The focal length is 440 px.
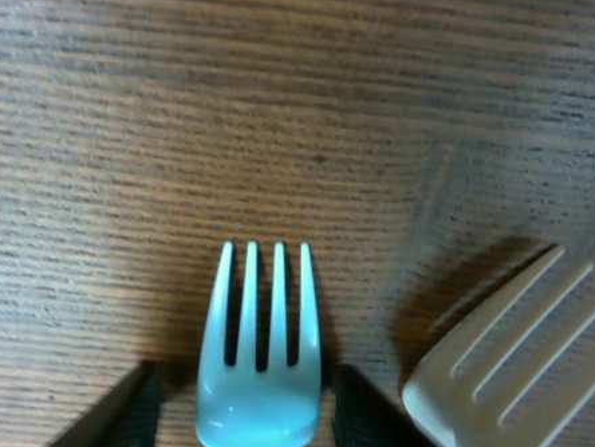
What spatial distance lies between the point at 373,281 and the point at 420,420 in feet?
0.121

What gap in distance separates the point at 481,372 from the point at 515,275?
2.1 centimetres

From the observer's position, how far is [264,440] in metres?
0.088

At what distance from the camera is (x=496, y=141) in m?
0.081

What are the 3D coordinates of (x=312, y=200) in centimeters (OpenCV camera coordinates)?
(0.3, -0.4, 8.0)

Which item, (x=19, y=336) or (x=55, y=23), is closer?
(x=55, y=23)

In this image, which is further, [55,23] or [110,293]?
[110,293]

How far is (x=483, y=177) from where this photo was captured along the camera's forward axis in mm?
84

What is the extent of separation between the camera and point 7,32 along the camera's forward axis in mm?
61

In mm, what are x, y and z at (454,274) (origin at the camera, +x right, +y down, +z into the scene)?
(32, 10, 92)

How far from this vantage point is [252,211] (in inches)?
3.13

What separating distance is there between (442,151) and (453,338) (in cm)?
4.3

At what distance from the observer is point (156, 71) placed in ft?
0.219

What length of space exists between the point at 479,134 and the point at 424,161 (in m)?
0.010

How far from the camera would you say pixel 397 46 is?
0.233 feet

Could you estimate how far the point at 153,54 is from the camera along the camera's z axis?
0.066 m

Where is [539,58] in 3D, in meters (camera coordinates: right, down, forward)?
(0.039, -0.027, 0.075)

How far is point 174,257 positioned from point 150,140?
23 mm

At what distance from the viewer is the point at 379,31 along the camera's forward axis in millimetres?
70
